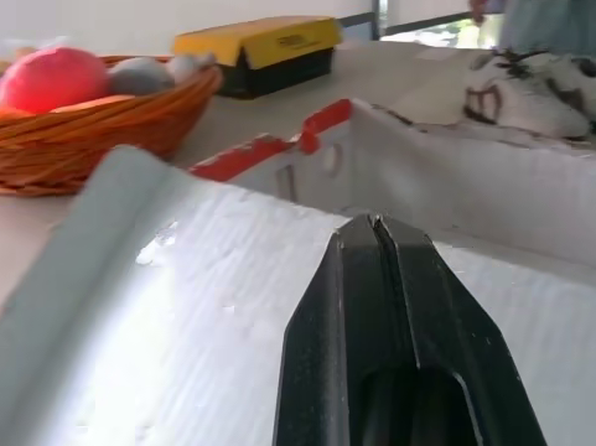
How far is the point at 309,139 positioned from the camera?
0.898ft

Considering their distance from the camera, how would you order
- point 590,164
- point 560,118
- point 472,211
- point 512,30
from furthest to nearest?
point 512,30
point 560,118
point 472,211
point 590,164

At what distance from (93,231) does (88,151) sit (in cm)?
17.4

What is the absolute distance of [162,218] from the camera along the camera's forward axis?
19.2 centimetres

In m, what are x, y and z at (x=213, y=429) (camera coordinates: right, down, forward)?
(-0.023, 0.056, 0.135)

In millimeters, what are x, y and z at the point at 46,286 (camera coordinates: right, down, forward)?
(-91, 23, 184)

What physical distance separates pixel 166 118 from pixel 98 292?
212 millimetres

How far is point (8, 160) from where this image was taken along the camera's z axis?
34.5 cm

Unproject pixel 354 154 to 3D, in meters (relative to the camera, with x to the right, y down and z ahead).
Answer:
(0.037, -0.045, 0.316)

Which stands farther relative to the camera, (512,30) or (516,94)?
(512,30)

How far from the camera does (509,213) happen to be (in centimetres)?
27.7

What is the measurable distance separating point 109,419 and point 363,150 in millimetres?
216

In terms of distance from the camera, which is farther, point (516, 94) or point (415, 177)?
point (516, 94)

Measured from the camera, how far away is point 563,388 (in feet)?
0.382

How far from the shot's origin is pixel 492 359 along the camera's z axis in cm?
6.1

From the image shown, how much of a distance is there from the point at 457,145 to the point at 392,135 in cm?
4.1

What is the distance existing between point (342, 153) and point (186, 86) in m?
0.148

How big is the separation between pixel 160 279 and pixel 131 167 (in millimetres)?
54

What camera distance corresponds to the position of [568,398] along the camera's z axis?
11.5 centimetres

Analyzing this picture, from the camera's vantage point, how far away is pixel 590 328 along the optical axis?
0.120 m

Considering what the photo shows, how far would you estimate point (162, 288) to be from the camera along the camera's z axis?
0.563ft

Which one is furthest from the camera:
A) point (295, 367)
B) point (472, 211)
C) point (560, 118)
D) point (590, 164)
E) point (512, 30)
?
point (512, 30)

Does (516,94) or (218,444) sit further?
(516,94)
